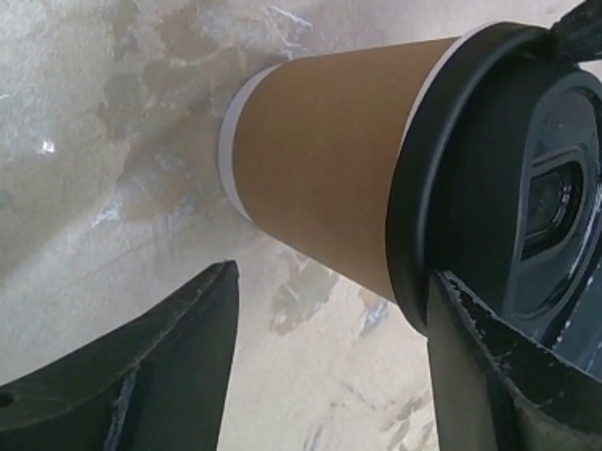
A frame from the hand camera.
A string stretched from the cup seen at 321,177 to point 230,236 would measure 2.7 in.
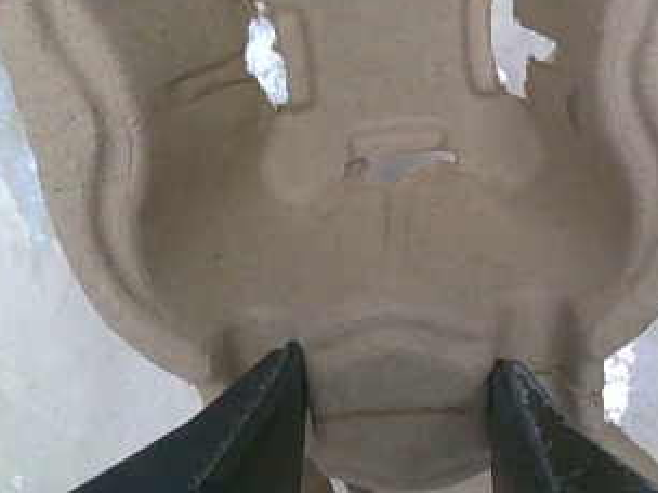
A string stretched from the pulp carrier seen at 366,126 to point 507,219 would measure 1.3 in.
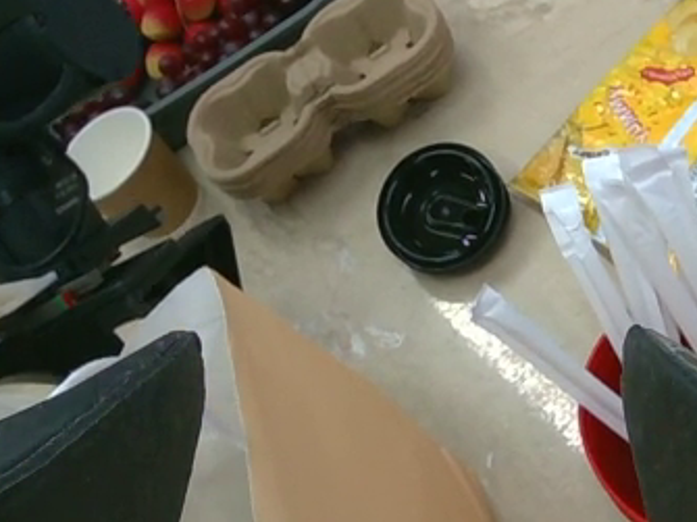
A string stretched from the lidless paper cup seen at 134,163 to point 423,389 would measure 11.3 in.
